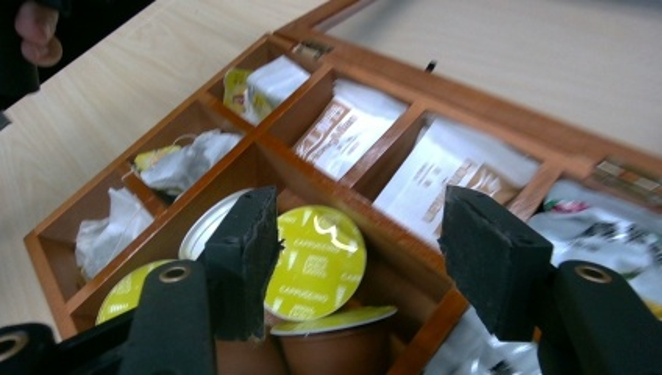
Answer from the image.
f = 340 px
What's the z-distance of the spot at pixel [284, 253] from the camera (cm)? 15.5 cm
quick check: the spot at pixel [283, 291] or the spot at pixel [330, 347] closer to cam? the spot at pixel [330, 347]
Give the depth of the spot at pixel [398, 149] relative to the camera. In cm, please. 16.2 cm
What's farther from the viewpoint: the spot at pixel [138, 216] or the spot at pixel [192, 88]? the spot at pixel [192, 88]
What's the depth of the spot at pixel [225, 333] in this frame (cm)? 7.2 cm
